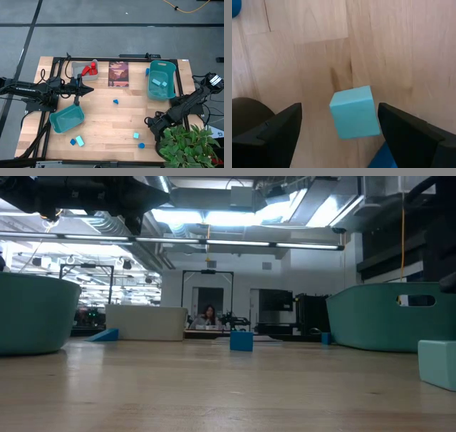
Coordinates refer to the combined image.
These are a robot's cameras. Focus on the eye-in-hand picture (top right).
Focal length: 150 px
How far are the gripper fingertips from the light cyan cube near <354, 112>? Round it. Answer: 1 centimeter.
